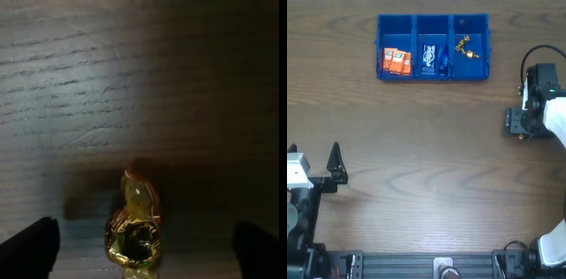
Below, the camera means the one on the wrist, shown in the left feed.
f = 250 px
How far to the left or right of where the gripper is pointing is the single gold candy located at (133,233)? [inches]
0.2 inches left
